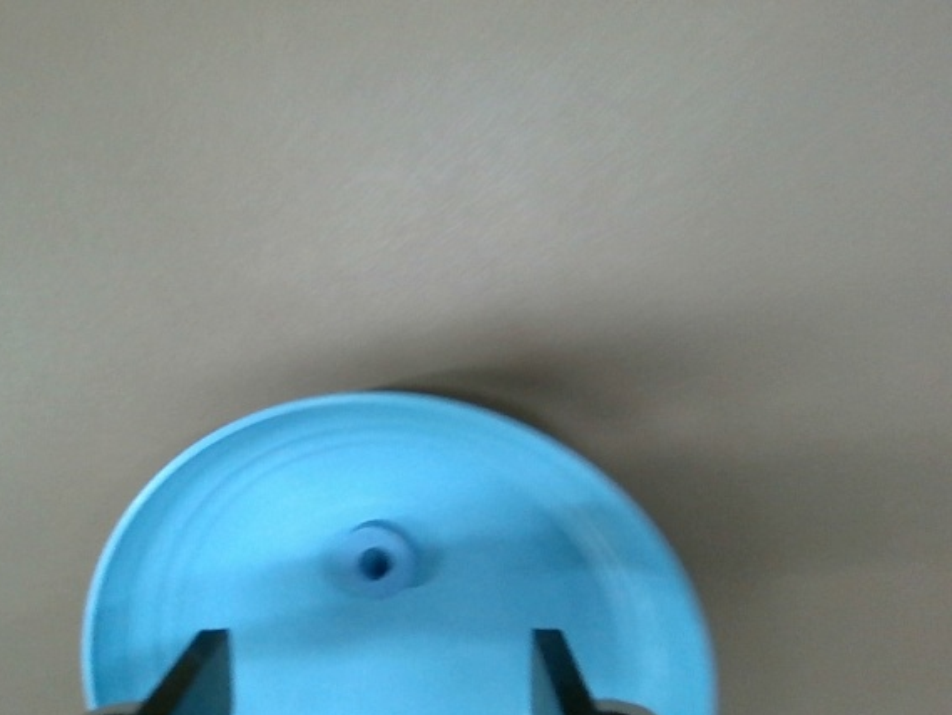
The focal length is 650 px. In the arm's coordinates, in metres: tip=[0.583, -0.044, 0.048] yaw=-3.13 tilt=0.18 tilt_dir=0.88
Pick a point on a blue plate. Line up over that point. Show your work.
Blue plate: at (214, 501)
Spot straight below the gripper: (406, 568)
Error right in the picture ≈ -0.062 m
Error up in the picture ≈ 0.023 m
Picture right, in the arm's axes = (cos(yaw), sin(yaw)) = (cos(-3.13), sin(-3.13)) = (-1.000, -0.012)
Picture up, in the arm's axes = (-sin(yaw), cos(yaw)) = (0.012, -1.000)
Move = error right × picture right + error up × picture up = -0.062 × (-1.000, -0.012) + 0.023 × (0.012, -1.000) = (0.062, -0.022) m
New position = tip + move = (0.583, -0.044) + (0.062, -0.022) = (0.645, -0.066) m
Length of the move = √(0.062² + (-0.022)²) = 0.066 m
Lined up already (within 0.02 m)? 0.066 ≥ 0.02, so no
